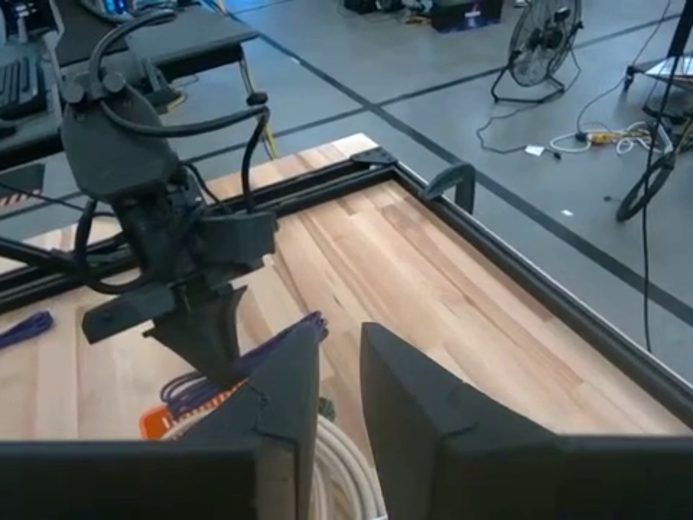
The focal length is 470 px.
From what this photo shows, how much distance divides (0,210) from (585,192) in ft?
9.962

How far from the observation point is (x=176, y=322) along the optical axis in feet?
1.064

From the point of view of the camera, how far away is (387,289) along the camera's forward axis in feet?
1.967

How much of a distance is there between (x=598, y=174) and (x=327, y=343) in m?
2.206

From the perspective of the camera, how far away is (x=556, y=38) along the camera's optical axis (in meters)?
2.978

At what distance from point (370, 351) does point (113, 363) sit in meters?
0.530

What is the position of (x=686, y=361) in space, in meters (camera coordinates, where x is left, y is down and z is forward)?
(-1.004, 0.303, 1.495)

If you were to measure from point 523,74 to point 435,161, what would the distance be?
106.0 centimetres

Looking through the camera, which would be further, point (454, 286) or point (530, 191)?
point (530, 191)

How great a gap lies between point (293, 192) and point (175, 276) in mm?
464

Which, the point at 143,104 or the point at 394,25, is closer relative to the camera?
the point at 143,104

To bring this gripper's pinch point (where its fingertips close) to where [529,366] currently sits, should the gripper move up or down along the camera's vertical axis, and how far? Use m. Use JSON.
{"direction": "down", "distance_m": 0.091}

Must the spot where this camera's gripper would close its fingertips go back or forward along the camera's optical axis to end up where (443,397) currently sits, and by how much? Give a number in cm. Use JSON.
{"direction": "back", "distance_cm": 3.8}

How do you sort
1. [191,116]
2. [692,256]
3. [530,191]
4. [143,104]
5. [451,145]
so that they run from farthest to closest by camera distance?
[191,116]
[451,145]
[530,191]
[692,256]
[143,104]

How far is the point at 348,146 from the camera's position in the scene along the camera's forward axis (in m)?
0.885

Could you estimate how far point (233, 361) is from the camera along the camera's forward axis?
0.359 meters

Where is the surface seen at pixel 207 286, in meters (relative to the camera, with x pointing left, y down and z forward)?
(0.103, 0.020, 0.335)

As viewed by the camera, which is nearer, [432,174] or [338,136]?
[432,174]

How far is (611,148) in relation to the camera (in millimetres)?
2499

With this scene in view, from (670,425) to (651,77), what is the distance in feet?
10.031

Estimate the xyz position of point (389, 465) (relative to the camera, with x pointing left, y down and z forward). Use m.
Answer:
(-0.007, 0.036, 0.083)

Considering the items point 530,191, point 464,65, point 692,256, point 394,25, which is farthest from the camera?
point 394,25

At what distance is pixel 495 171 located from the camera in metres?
2.415

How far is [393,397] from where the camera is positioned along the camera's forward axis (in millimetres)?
81

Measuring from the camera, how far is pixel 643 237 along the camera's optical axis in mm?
1942

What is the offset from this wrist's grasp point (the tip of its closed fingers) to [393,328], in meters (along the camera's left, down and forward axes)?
(-0.054, 0.060, 0.441)

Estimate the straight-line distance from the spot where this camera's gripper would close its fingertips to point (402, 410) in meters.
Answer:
0.034
